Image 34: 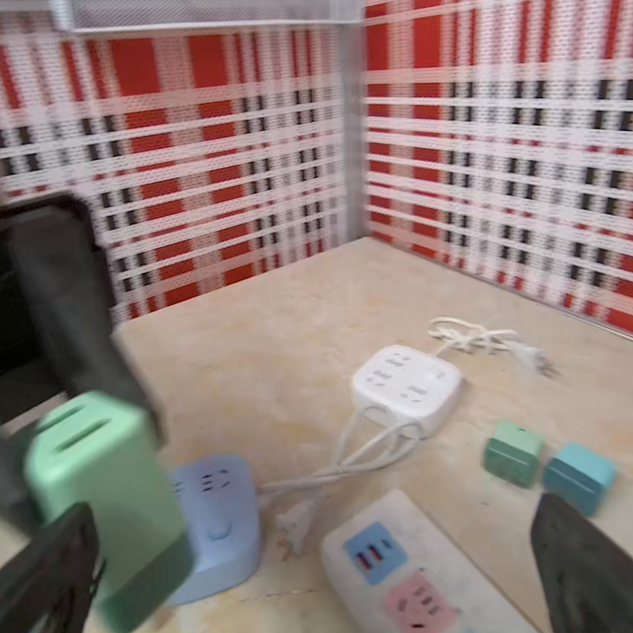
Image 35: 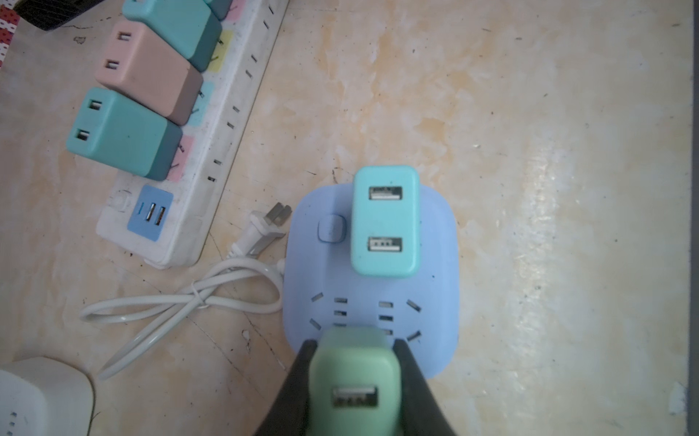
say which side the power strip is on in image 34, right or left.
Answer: right
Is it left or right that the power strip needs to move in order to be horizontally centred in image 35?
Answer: right
